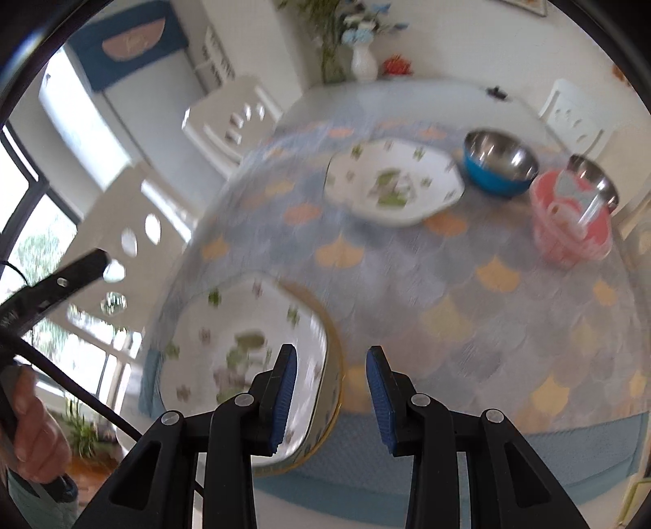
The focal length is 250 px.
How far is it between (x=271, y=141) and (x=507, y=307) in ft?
1.868

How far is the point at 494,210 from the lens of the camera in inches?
10.91

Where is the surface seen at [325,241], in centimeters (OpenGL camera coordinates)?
(-0.2, 6.0, -30.9)

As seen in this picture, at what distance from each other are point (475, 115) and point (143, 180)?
0.772 meters

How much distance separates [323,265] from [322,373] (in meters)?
0.141

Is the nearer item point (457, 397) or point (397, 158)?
point (457, 397)

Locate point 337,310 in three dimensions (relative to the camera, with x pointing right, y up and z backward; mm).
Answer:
(11, -22, -259)

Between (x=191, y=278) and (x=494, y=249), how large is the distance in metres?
0.414

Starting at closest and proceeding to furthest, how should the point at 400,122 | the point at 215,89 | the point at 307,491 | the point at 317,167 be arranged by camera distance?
the point at 307,491 → the point at 317,167 → the point at 400,122 → the point at 215,89

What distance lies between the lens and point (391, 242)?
0.940ft

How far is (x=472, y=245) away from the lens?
0.261 metres

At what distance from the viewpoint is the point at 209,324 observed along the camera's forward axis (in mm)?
250

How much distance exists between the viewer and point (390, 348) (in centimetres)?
22.8

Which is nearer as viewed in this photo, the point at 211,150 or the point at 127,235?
the point at 127,235

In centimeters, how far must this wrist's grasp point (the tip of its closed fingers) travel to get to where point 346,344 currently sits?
11.3

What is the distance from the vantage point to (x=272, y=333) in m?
0.233

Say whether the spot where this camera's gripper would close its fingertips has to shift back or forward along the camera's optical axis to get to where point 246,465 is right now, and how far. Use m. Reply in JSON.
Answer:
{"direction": "back", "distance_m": 0.077}

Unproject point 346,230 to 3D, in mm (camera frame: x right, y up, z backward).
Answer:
(25, 73, -309)

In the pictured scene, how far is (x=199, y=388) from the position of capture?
9.24 inches

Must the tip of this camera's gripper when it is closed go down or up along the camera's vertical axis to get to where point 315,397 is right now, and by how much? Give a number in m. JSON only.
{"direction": "down", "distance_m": 0.045}

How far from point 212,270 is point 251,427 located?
0.306 m

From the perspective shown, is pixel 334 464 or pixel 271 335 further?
pixel 271 335

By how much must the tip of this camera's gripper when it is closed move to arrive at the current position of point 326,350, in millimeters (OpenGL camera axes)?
(-2, -12, -63)

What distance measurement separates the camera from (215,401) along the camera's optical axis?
8.84 inches

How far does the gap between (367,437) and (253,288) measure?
17.6 cm

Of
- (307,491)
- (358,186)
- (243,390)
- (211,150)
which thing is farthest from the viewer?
(211,150)

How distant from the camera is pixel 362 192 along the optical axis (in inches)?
13.31
